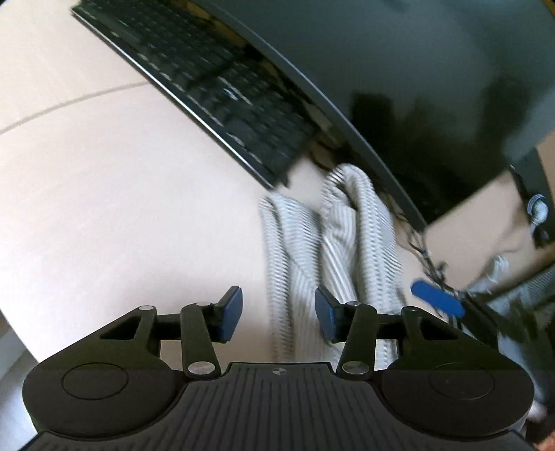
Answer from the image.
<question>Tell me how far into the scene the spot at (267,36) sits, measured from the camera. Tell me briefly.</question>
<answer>It's 274 mm away.</answer>
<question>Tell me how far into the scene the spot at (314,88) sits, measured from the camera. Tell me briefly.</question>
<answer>It's 293 mm away.</answer>
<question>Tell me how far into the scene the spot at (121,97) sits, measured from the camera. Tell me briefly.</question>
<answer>It's 214 mm away.</answer>
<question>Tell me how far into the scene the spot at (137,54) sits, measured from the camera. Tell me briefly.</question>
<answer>It's 242 mm away.</answer>
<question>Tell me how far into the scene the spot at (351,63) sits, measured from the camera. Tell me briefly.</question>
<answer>It's 263 mm away.</answer>
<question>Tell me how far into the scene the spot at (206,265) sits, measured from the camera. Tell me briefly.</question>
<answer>It's 198 mm away.</answer>
